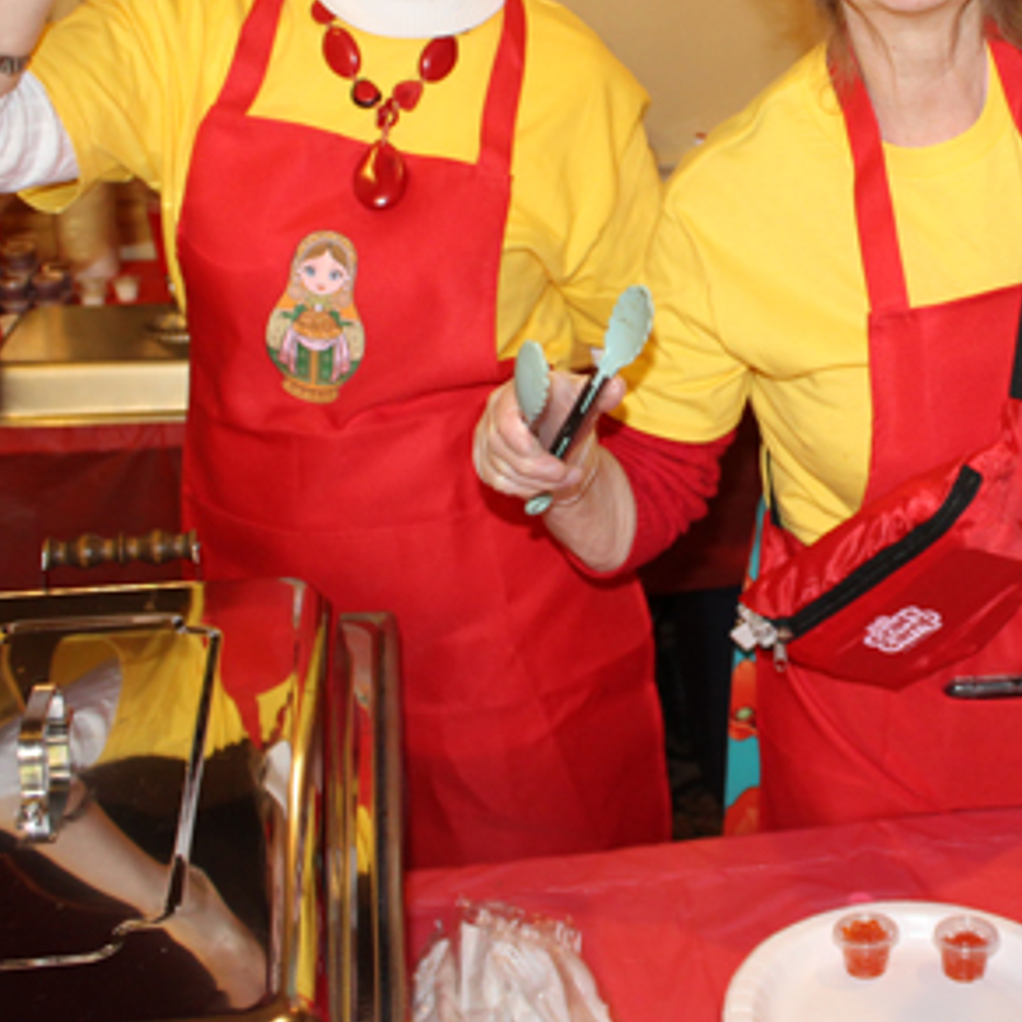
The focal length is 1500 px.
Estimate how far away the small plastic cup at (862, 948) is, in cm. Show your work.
Edge pixels: (865, 909), (865, 978)
Physical span ≈ 5.0 cm
Span in pixels = 978 - 909 = 69 px
Depth = focal length · physical span / span in pixels = 1500 · 5.0 / 69 = 108.7 cm
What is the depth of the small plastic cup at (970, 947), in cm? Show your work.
Edge pixels: (966, 913), (966, 981)
Physical span ≈ 5.0 cm
Span in pixels = 981 - 913 = 68 px
Depth = focal length · physical span / span in pixels = 1500 · 5.0 / 68 = 110.3 cm
